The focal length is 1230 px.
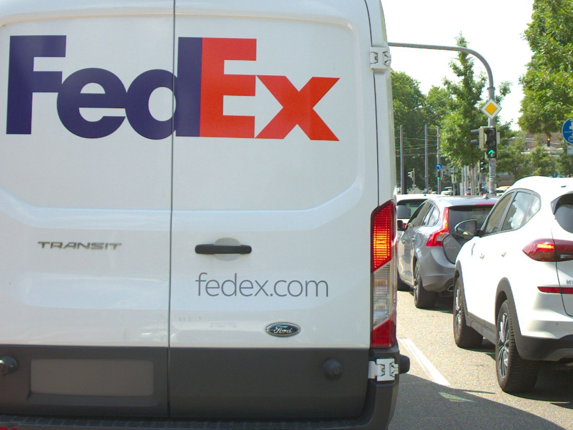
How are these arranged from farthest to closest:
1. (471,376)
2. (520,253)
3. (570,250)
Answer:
(471,376) → (520,253) → (570,250)

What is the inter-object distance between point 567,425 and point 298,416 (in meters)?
3.71

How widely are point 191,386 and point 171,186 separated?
0.84 meters

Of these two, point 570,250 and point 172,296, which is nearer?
point 172,296

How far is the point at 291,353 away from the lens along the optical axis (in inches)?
202

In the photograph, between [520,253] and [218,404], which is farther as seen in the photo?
[520,253]

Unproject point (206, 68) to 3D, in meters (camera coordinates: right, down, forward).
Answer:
(-0.34, -0.62, 5.20)

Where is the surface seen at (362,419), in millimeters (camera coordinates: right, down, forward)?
(315, 837, 5082)

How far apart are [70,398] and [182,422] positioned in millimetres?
495

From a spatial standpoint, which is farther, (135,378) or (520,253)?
(520,253)

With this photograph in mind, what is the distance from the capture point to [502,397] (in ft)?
30.4

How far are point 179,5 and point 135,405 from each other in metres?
1.69

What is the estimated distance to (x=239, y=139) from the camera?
17.0 ft

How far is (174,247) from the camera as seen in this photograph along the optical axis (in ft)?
16.9

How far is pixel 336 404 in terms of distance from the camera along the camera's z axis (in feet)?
16.8

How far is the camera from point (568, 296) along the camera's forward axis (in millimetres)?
8594

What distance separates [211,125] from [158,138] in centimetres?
23

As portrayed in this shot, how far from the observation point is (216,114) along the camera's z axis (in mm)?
5227

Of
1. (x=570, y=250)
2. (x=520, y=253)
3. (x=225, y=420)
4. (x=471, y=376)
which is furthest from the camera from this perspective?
(x=471, y=376)

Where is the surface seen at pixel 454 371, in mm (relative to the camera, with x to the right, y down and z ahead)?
(1438, 1329, 10511)

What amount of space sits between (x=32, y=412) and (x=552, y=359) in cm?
457

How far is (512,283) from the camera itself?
933cm

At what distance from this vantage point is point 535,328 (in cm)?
870
